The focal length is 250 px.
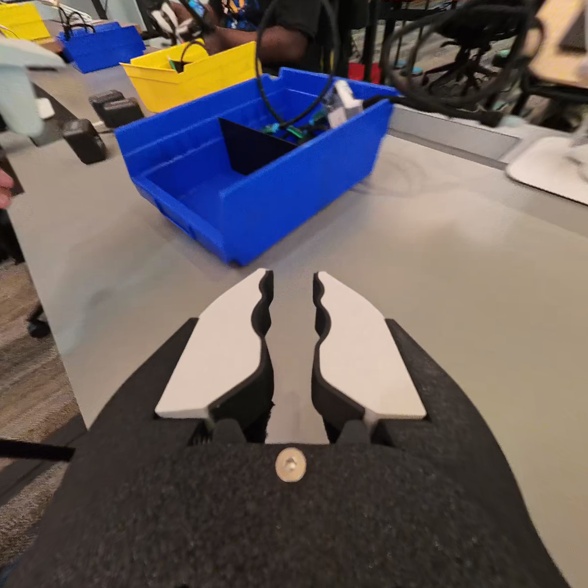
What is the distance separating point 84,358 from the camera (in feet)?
0.765

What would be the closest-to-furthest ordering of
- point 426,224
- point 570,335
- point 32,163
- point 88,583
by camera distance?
point 88,583 < point 570,335 < point 426,224 < point 32,163

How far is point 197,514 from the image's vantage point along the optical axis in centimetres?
4.2

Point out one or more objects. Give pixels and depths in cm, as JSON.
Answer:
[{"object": "yellow bin", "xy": [190, 76], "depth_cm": 56.9}, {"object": "grey switch", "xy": [343, 101], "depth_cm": 33.1}, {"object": "black divider", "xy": [254, 149], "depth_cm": 34.0}, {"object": "blue bin", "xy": [286, 203], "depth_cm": 26.9}]

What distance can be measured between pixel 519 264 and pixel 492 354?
12.2cm

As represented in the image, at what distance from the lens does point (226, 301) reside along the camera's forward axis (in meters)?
0.100

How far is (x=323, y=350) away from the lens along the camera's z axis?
7.9 cm

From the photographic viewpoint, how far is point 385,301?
0.814 ft

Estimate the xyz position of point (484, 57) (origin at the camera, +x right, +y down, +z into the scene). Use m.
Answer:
(2.009, -2.489, 2.596)

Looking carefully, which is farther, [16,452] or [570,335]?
[16,452]

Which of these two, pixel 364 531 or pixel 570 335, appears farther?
pixel 570 335

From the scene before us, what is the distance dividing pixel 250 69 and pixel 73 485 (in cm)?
93.1

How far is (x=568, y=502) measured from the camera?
15.4 cm

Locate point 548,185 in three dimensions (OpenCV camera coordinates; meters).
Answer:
(0.342, -0.146, 0.332)

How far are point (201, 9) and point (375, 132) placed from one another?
97.9cm

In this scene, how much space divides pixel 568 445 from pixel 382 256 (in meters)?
0.206

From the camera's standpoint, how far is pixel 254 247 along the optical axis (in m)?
0.278

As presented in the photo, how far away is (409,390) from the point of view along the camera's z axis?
0.068m
